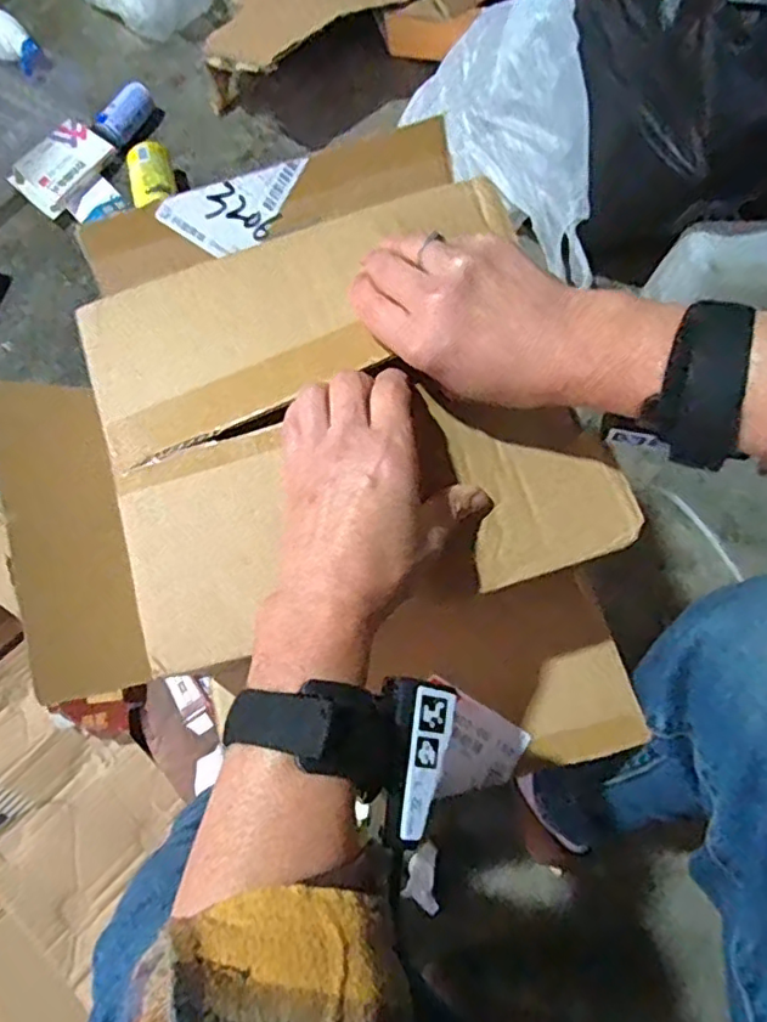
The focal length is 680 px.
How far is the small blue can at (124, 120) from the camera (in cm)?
107.2
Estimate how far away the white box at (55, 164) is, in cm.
102.3
